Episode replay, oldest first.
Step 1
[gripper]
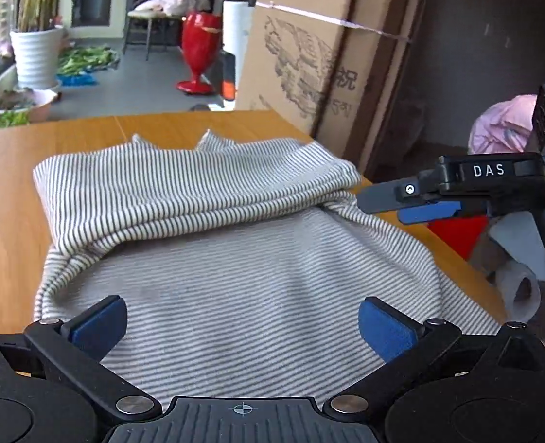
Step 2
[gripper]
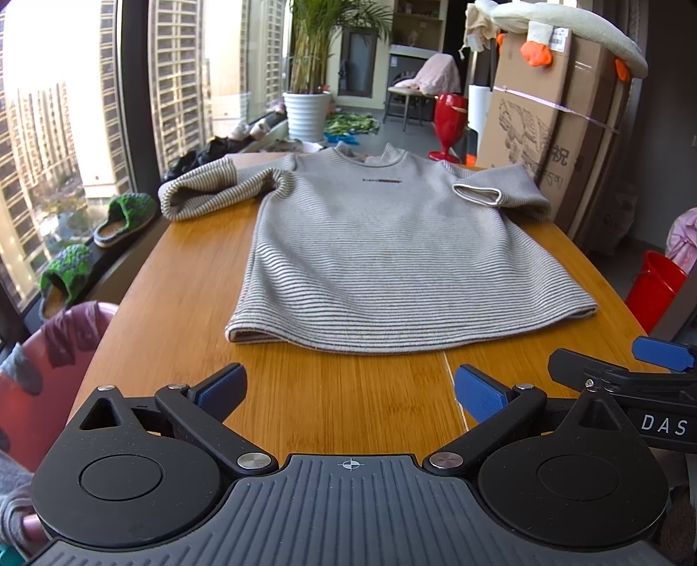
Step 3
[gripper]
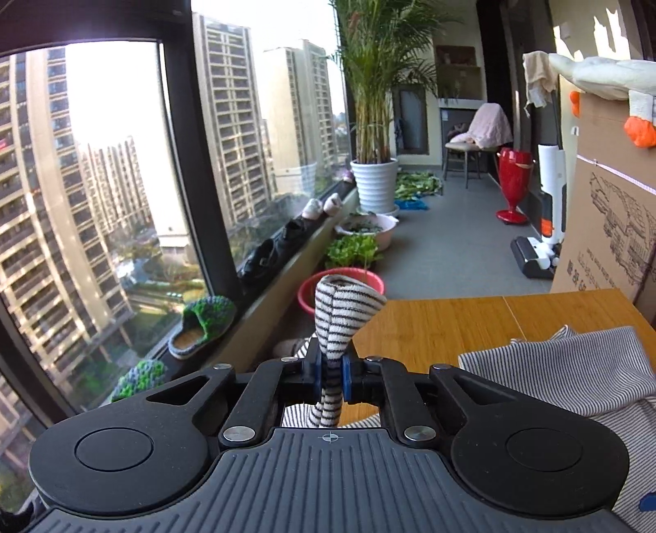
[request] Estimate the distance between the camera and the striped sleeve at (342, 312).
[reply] about 11.4 cm
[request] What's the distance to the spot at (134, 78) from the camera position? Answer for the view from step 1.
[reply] about 230.6 cm
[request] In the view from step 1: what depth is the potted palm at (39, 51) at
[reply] about 148.8 cm
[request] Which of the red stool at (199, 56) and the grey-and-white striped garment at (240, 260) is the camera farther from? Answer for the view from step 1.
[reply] the red stool
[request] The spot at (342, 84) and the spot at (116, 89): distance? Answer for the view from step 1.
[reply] about 186.0 cm
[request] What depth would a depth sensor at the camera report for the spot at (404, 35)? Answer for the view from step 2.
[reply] about 322.4 cm
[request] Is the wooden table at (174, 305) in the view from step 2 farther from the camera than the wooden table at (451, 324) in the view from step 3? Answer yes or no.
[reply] no
